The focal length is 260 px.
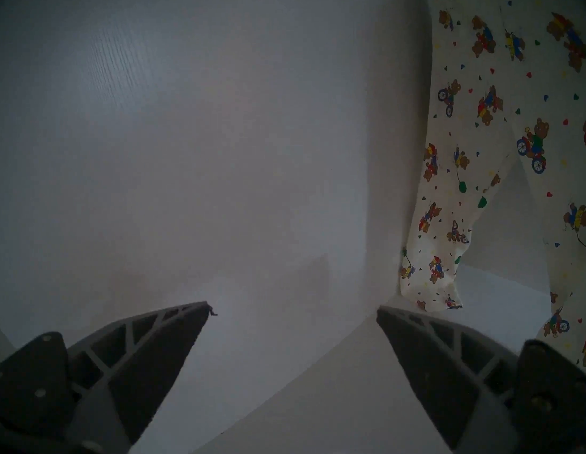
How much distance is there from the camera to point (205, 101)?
31.9 cm

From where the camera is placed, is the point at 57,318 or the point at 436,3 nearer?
the point at 57,318

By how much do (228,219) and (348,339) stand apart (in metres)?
0.467

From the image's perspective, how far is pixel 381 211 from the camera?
23.79 inches

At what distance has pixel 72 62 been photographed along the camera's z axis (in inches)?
8.68

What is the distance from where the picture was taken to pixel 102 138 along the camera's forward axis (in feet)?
0.869

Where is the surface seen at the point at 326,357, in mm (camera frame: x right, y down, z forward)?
(82, 320, 612)

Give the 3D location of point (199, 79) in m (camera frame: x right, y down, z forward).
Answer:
(-0.116, -0.185, 0.308)

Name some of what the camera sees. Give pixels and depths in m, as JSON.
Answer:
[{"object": "long teddy-bear pants", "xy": [488, 119], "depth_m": 0.392}]

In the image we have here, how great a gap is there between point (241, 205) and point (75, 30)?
297 millimetres

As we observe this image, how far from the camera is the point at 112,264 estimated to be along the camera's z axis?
306 millimetres

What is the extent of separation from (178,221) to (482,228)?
801 millimetres

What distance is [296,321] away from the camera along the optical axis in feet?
1.733

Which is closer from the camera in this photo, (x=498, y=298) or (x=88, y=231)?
(x=88, y=231)

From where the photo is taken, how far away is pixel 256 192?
397mm

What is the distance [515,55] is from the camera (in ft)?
0.977

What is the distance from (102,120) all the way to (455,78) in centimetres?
55.0

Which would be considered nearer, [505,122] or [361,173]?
[505,122]
